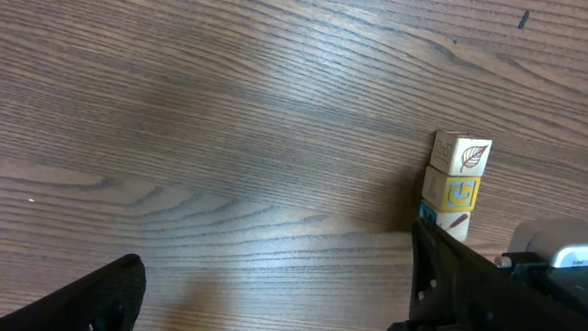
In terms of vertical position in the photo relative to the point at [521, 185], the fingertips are further down.
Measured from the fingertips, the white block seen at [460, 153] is 190 mm away.
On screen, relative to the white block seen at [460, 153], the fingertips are lower.
